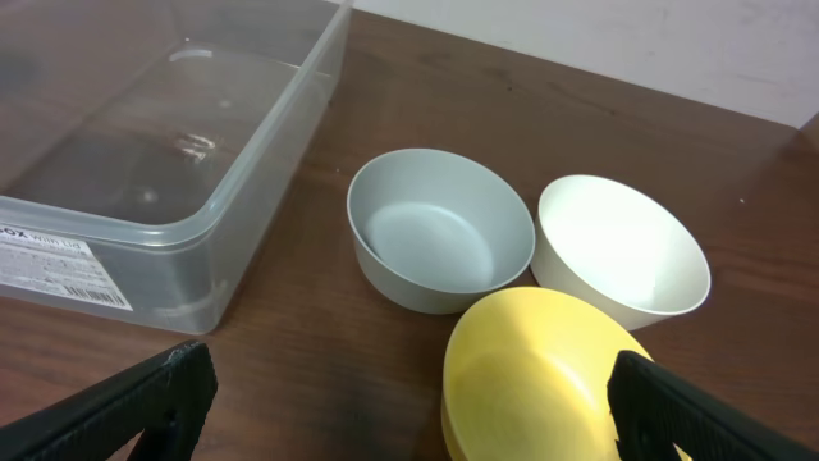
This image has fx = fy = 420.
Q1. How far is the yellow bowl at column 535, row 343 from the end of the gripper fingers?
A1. about 7.0 in

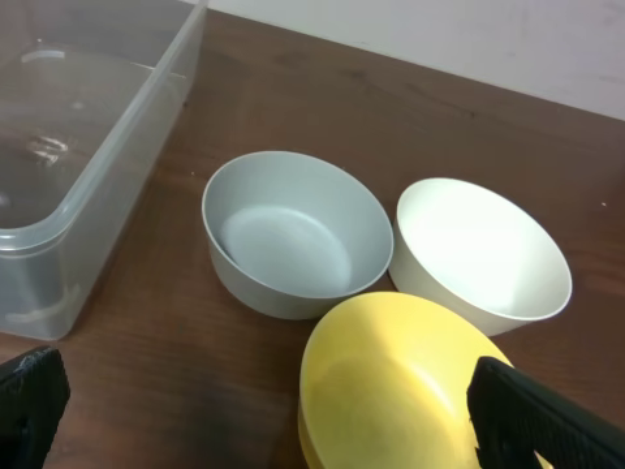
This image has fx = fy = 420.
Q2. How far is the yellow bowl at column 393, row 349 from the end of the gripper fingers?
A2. about 7.0 in

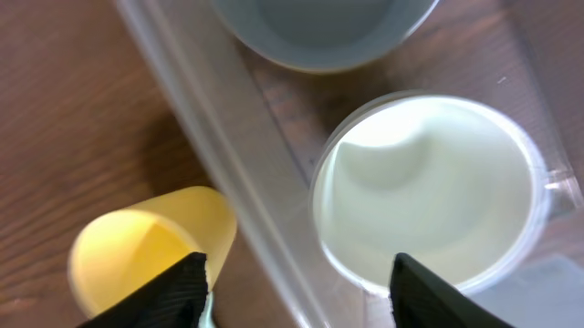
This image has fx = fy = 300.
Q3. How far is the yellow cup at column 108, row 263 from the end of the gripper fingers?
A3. about 5.3 in

